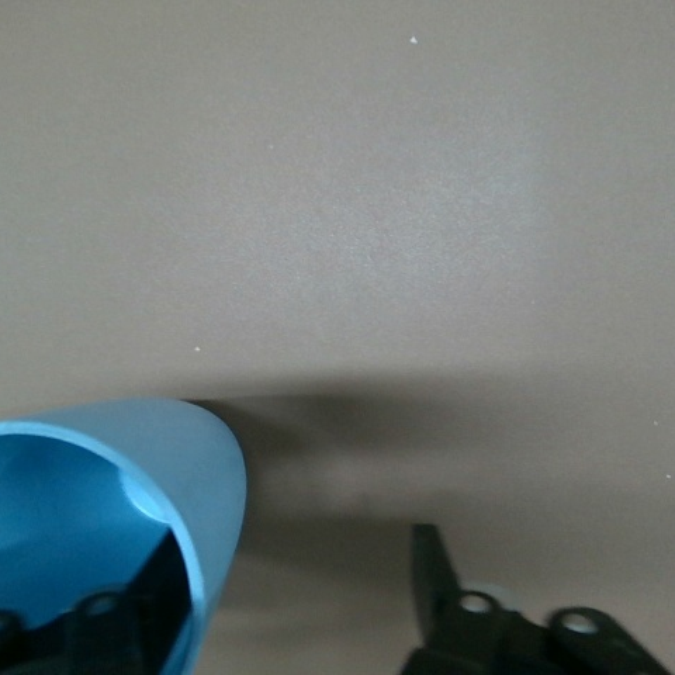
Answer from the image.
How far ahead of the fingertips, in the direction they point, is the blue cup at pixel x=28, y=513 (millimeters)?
5 mm.
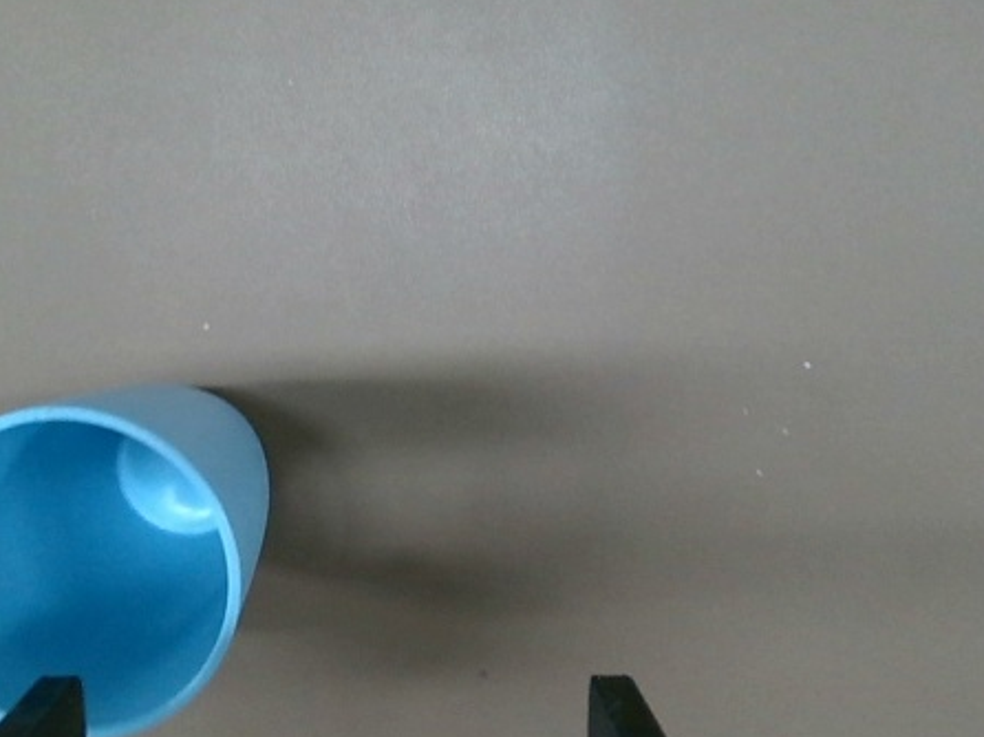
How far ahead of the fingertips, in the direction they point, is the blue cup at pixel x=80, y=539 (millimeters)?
108 mm.
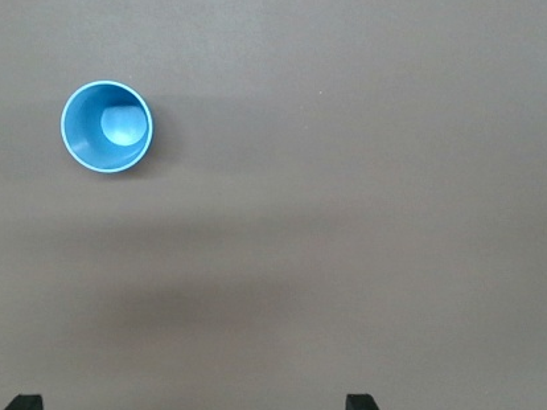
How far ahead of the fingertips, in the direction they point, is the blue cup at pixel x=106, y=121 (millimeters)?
386 mm.
